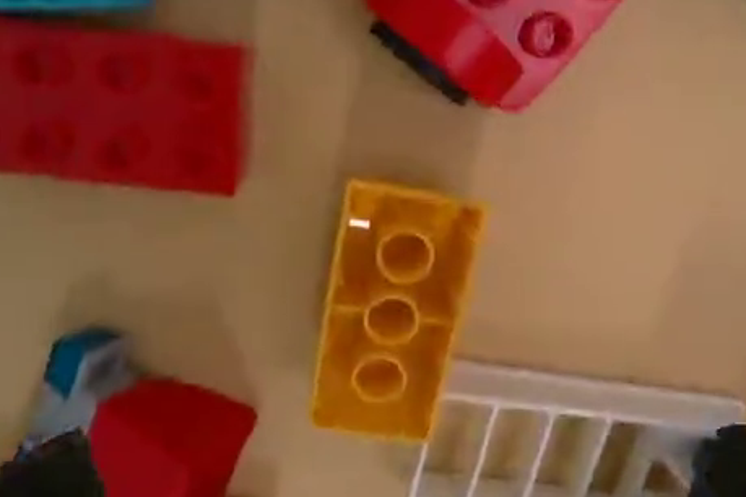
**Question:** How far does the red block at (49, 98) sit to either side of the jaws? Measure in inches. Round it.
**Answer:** Left by 3 in.

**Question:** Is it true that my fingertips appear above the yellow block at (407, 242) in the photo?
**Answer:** No.

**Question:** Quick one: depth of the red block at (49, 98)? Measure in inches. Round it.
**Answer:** Roughly 5 in.

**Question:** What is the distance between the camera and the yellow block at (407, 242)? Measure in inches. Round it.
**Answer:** Roughly 6 in.

